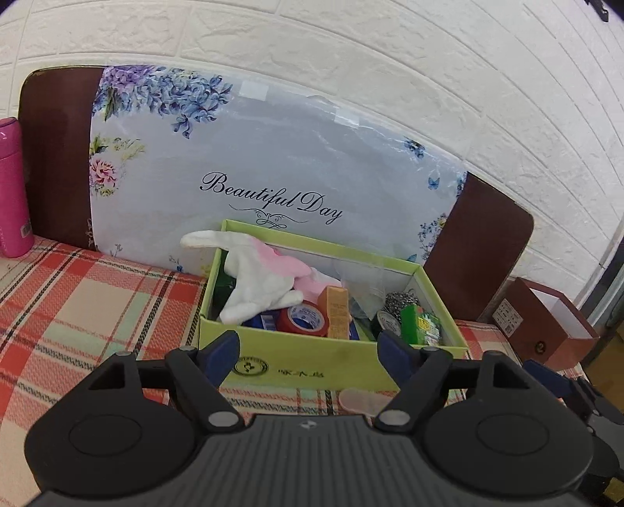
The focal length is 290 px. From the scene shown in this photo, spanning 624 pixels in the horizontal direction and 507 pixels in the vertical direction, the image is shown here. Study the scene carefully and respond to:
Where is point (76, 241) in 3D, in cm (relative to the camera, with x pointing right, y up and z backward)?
(-34.1, 3.3, -32.6)

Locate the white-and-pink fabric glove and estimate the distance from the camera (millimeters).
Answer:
(261, 281), 261 millimeters

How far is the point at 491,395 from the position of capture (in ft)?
0.20

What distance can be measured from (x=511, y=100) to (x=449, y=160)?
0.16m

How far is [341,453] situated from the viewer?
4.9 centimetres

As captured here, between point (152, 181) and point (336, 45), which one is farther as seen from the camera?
point (152, 181)

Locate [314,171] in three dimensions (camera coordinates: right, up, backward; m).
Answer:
(0.008, 0.106, -0.321)

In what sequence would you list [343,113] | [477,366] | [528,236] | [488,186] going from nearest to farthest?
[477,366]
[343,113]
[488,186]
[528,236]

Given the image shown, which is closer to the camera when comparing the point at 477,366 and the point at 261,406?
the point at 477,366

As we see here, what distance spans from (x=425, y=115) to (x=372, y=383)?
331 mm

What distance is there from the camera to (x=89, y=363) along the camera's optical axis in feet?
0.69

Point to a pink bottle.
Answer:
(12, 187)

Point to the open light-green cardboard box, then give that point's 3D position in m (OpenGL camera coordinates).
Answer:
(312, 365), at (0.004, -0.092, -0.253)

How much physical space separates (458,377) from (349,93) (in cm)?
31.7

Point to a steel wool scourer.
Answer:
(402,300)

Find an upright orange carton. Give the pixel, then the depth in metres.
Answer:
(337, 312), 0.285 metres

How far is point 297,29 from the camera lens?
244 mm

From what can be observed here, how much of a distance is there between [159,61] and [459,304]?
595 mm

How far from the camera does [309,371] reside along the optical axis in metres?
0.26

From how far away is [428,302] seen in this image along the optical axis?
361mm

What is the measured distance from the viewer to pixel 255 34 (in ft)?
0.80

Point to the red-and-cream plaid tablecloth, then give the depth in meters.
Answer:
(78,304), 0.254 meters

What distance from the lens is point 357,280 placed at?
39.5 centimetres
